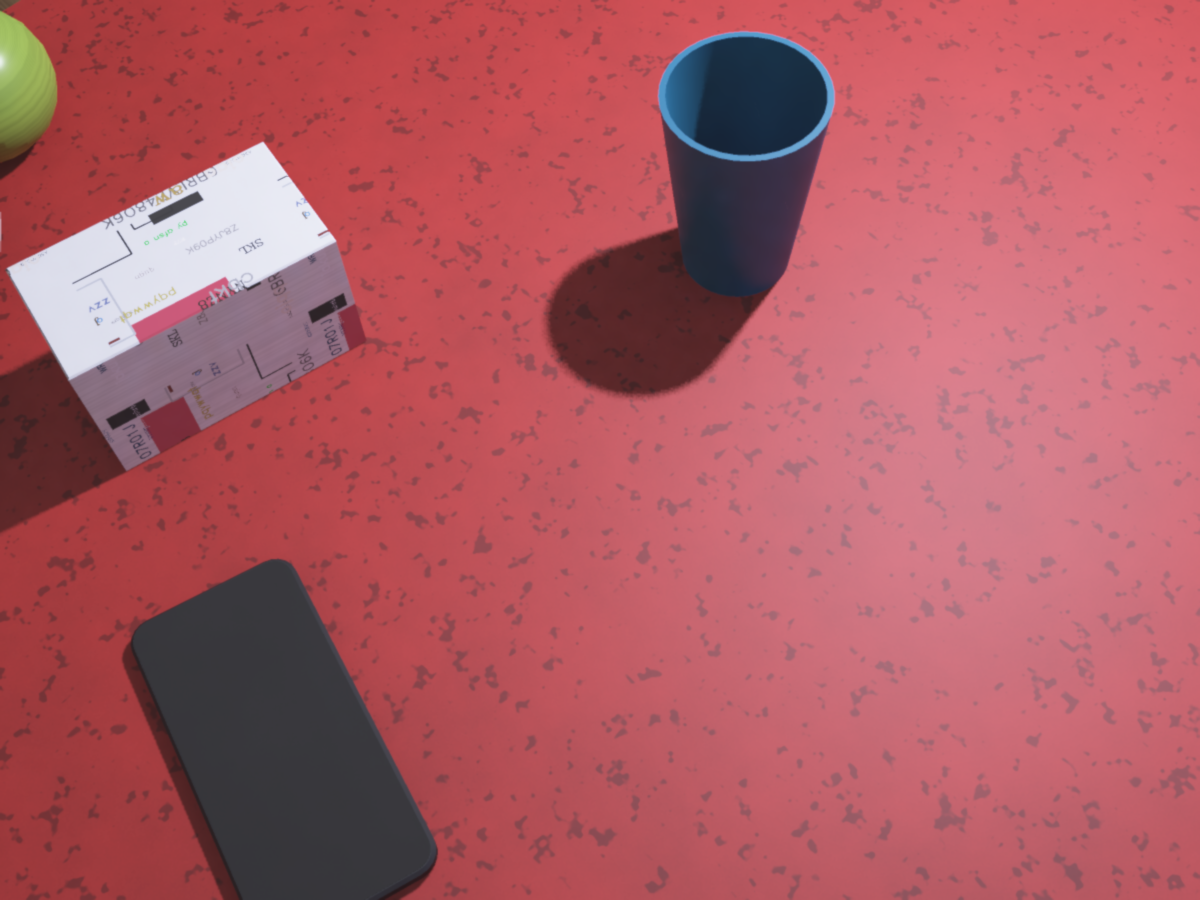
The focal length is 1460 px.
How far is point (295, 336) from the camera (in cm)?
67.3
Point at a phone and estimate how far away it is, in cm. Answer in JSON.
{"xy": [281, 744], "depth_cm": 59.6}
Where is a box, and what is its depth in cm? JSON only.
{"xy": [192, 303], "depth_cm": 62.6}
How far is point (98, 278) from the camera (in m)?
0.635
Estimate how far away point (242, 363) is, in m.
0.666
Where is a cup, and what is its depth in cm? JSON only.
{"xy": [745, 118], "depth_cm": 68.6}
